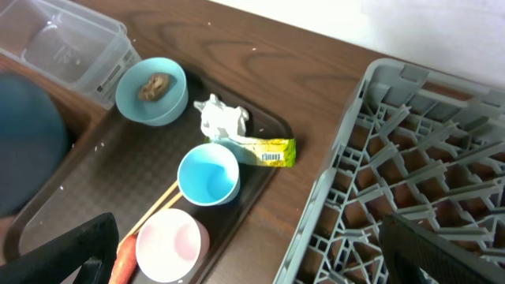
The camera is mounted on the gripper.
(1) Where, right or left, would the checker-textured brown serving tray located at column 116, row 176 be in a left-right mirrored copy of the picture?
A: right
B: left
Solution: A
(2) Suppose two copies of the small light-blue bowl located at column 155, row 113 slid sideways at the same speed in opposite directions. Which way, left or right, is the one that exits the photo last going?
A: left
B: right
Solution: B
